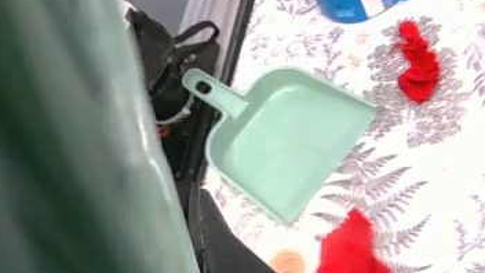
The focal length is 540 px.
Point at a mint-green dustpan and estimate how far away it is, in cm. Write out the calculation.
Location: (283, 135)
Edge pixels: (220, 172), (301, 70)
Apparent span = sqrt((301 - 220)^2 + (172 - 70)^2) = 130 px
Real span: about 13.6 cm
Depth = focal length * real span / apparent span = 540 * 13.6 / 130 = 56.5 cm
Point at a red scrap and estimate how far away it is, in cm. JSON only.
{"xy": [347, 259], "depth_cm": 44.6}
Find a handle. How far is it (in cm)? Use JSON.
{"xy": [215, 94], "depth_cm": 60.3}
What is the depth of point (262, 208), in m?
0.522
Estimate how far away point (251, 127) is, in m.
0.587
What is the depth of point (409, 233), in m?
0.433
